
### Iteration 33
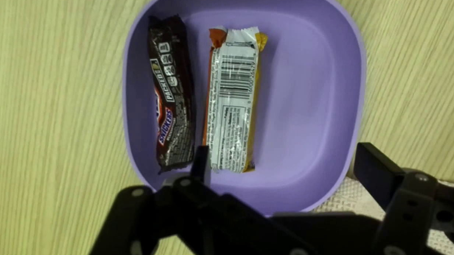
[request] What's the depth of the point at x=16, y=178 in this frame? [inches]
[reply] Approx. 11.1 inches

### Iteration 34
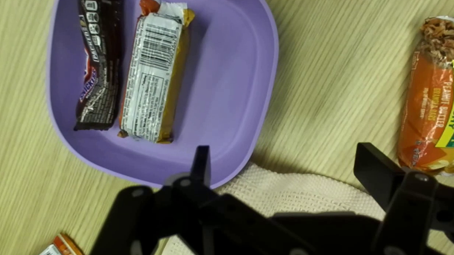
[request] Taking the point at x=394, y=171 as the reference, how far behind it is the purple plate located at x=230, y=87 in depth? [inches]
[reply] Approx. 4.7 inches

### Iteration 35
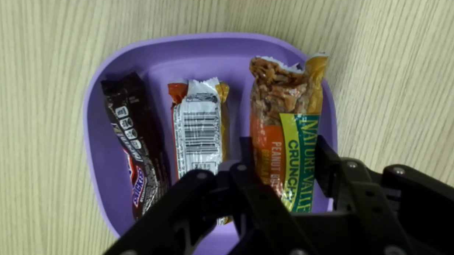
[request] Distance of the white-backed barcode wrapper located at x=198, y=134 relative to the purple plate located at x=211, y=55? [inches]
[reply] Approx. 2.4 inches
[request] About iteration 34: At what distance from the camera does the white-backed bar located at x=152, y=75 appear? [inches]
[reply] Approx. 8.5 inches

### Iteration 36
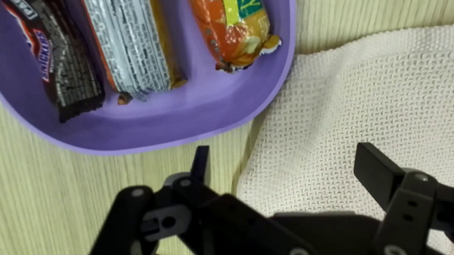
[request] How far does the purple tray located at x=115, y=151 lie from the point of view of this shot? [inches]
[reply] Approx. 7.1 inches
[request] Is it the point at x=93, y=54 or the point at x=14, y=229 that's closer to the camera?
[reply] The point at x=93, y=54
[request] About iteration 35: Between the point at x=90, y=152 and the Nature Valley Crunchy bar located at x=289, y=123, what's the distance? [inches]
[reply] Approx. 6.0 inches
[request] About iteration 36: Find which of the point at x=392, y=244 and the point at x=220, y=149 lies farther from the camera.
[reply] The point at x=220, y=149
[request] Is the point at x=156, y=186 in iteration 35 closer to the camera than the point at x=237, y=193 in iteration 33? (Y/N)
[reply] Y
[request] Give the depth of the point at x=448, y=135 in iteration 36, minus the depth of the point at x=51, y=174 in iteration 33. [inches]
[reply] -2.1 inches
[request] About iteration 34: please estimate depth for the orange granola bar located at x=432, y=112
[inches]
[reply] Approx. 7.9 inches
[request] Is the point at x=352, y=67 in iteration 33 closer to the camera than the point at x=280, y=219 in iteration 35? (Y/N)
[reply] N
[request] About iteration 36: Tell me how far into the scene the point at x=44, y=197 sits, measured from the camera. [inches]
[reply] Approx. 8.9 inches
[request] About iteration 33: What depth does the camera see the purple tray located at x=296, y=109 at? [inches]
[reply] Approx. 9.1 inches
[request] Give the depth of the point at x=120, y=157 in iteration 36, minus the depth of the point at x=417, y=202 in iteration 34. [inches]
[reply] 5.1 inches
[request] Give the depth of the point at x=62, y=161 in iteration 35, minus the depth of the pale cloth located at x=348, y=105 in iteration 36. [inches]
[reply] 1.6 inches
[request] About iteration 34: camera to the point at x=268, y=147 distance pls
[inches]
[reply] Approx. 9.8 inches
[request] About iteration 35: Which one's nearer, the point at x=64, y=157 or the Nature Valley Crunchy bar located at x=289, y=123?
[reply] The Nature Valley Crunchy bar located at x=289, y=123
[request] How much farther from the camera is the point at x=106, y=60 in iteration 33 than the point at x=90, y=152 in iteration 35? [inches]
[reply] 1.4 inches
